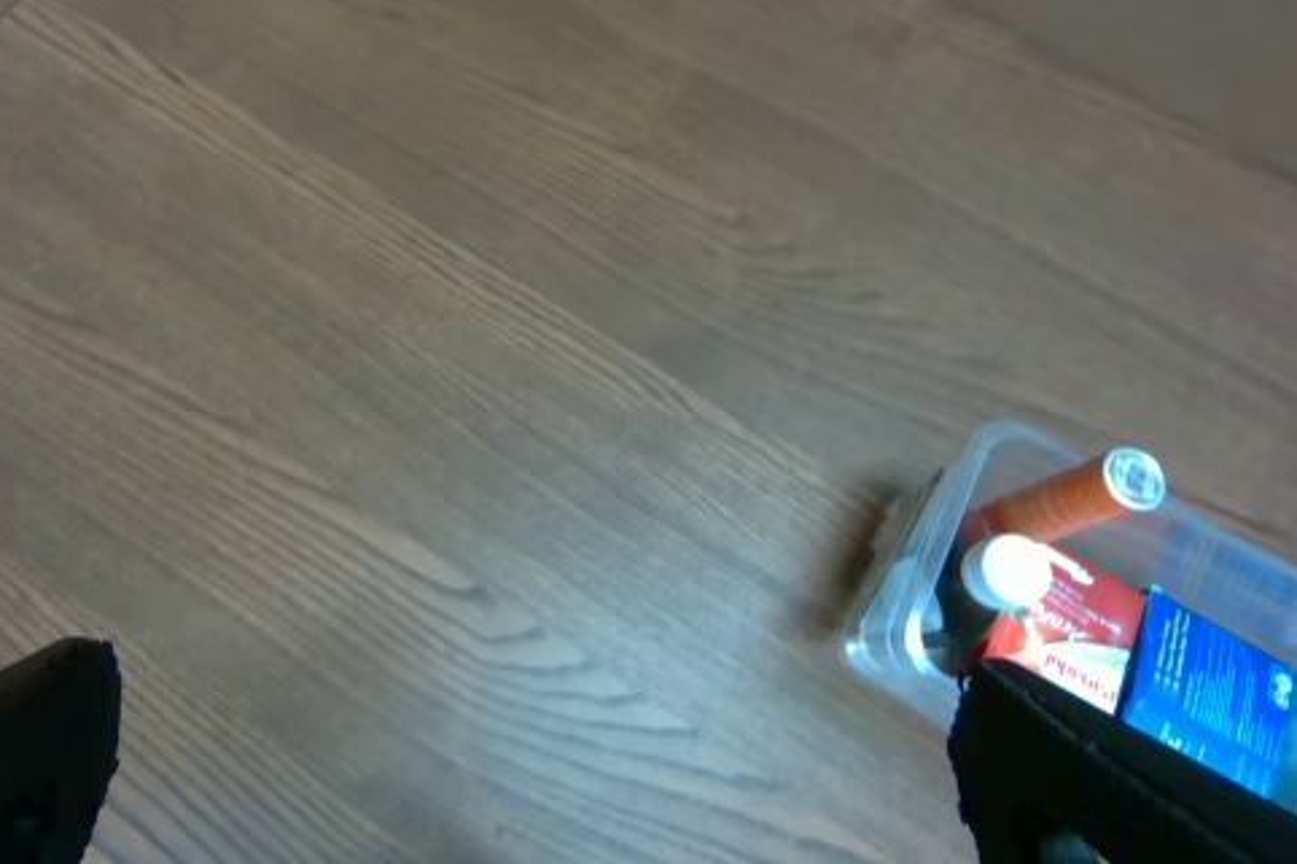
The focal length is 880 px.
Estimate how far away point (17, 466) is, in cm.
46.6
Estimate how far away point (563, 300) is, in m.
0.526
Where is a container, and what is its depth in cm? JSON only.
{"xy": [1166, 550], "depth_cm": 42.6}
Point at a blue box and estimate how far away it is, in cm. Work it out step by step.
Pixel: (1214, 690)
Edges: (1135, 653), (1284, 734)
Apparent size = sqrt((1284 - 1135)**2 + (734 - 653)**2) = 170 px
Physical size ~ 8.0 cm
Depth = focal length * physical size / apparent size = 880 * 8.0 / 170 = 41.4 cm
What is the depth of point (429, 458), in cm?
48.7
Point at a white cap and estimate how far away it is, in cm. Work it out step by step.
Pixel: (1005, 566)
Edges: (1006, 536), (1006, 609)
Apparent size = 609 - 536 = 73 px
Physical size ~ 3.1 cm
Depth = focal length * physical size / apparent size = 880 * 3.1 / 73 = 37.4 cm
